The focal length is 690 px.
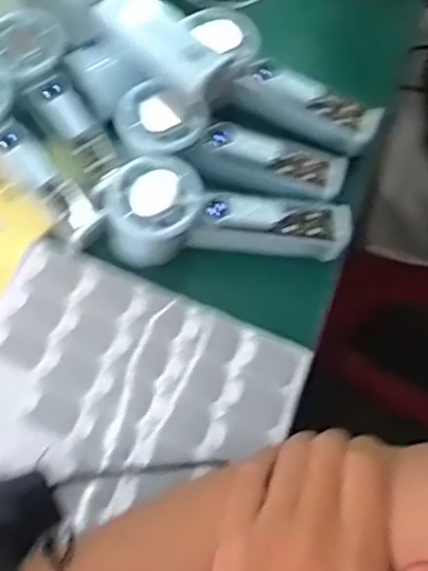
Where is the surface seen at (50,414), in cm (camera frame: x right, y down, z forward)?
(-10.1, 7.7, 43.3)

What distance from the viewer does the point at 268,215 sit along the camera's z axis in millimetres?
455

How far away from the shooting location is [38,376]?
0.437m

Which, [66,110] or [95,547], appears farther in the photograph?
[66,110]

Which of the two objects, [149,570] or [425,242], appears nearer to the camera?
[149,570]

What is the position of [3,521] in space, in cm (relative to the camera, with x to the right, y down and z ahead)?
(-10.9, 11.9, 37.0)

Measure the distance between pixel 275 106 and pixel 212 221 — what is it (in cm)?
11.5

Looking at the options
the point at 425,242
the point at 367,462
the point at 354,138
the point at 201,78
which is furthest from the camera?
the point at 425,242

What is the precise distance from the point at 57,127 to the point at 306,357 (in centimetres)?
22.6

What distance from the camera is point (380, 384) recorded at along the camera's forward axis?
3.617ft

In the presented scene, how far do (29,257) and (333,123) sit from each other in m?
0.235

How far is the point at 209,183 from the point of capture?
0.469m

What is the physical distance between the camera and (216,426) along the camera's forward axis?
0.439 m

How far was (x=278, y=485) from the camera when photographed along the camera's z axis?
357 millimetres

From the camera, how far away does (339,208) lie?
0.468 m

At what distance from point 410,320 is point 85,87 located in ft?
2.198

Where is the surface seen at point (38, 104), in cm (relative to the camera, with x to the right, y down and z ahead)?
(-12.4, -12.8, 46.8)

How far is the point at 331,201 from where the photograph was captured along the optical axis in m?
0.470

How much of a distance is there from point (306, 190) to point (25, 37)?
23.3 centimetres

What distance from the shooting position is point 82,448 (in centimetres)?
42.6

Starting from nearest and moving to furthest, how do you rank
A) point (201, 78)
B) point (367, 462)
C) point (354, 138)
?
point (367, 462)
point (201, 78)
point (354, 138)

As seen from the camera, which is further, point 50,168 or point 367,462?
point 50,168

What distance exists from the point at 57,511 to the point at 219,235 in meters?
0.189
